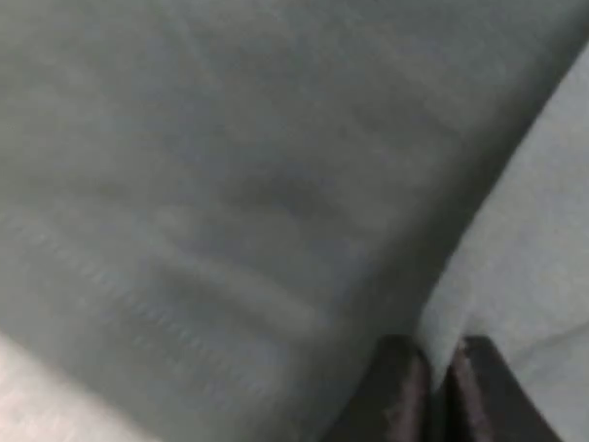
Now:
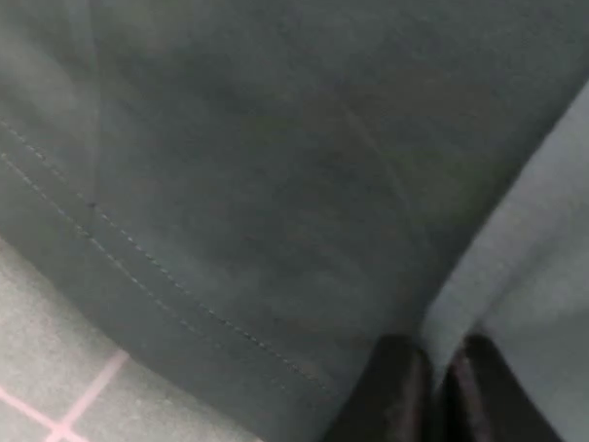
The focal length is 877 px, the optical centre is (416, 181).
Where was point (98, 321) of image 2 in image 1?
out of view
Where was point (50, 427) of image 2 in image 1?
out of view
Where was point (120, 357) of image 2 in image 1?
out of view
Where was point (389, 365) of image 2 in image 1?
on the gripper
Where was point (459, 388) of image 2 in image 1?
on the gripper
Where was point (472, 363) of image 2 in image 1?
on the gripper
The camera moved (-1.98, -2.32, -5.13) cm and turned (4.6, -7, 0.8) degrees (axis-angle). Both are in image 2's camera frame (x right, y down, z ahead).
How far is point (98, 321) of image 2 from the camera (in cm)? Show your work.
In image 1: out of view, so can't triangulate
Depth by eye: about 19.8 cm
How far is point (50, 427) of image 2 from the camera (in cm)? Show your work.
In image 1: out of view, so can't triangulate
Depth by eye: about 21.0 cm
